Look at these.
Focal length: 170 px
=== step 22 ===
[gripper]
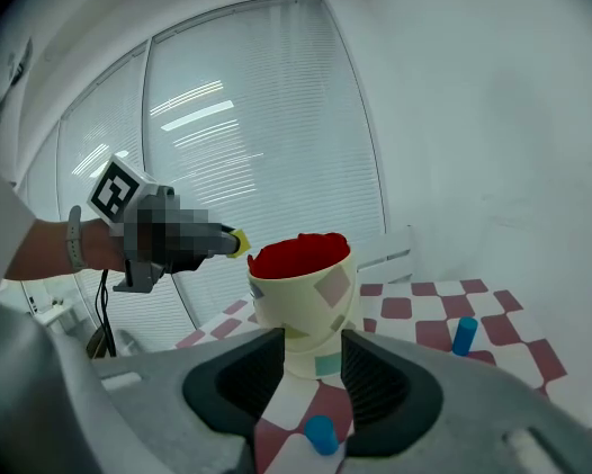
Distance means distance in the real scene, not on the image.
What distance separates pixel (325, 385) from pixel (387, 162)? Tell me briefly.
~81.6 centimeters
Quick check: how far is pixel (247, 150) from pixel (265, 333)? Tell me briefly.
About 77.3 centimeters, straight-line.
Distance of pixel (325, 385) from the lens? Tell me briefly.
Approximately 20.7 centimeters.
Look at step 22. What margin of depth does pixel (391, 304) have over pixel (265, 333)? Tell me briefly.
26.8 centimeters behind.
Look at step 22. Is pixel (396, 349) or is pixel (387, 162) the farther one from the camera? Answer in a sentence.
I'd go with pixel (387, 162).
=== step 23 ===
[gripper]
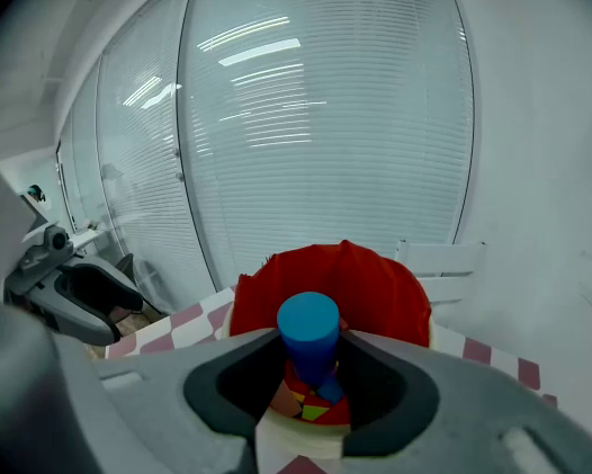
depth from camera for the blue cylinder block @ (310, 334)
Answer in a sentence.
That's 7.3 centimeters.
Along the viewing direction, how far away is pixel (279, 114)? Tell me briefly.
Maybe 50.7 centimeters.
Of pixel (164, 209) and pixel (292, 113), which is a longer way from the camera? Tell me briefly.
Farther: pixel (164, 209)
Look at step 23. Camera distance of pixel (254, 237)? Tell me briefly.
About 71.7 centimeters.
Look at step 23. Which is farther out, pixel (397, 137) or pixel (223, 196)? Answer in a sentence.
Pixel (223, 196), it's more distant.
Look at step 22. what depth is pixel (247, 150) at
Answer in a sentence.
Pixel (247, 150) sits about 69.9 centimeters away.
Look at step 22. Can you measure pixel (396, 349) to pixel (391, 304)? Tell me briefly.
36.9 centimeters
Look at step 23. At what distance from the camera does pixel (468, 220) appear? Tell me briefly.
Roughly 40.3 centimeters.
